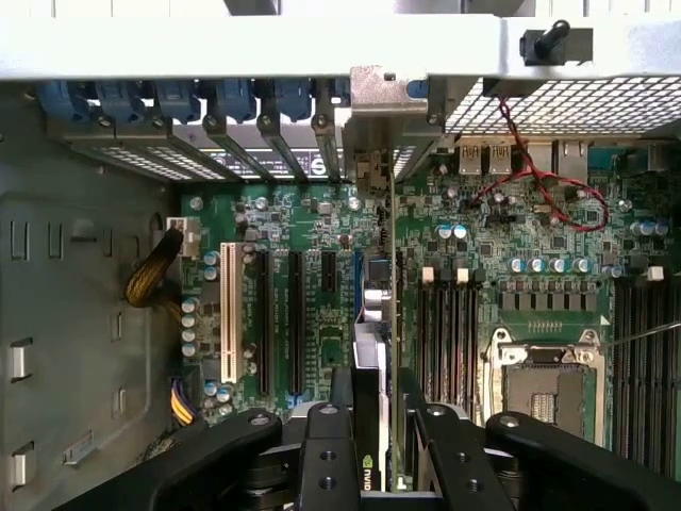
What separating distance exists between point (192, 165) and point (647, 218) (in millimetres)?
273

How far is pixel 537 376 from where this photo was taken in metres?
0.261

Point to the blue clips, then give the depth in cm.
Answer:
(160,100), 14.3 cm

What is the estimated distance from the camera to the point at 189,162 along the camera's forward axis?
0.670ft

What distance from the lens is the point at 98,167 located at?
0.629 feet

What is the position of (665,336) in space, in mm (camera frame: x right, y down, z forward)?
(203, 48, 258)

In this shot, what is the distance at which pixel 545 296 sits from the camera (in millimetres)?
255

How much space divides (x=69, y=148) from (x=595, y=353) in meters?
0.304

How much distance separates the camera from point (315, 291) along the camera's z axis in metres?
0.266

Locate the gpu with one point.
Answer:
[372, 335]

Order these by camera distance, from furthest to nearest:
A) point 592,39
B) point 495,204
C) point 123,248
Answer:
point 495,204
point 123,248
point 592,39

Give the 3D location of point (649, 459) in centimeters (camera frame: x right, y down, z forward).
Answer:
(19.4, 12.5, 26.0)

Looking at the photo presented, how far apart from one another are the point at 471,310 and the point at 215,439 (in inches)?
7.84

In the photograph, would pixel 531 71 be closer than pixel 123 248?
Yes

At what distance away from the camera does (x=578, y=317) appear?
0.857 feet

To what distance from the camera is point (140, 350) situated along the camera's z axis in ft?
0.761

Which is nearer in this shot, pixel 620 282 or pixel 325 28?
pixel 325 28

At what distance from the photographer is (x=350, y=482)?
0.077 meters

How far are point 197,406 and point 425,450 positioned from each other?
20.6 centimetres
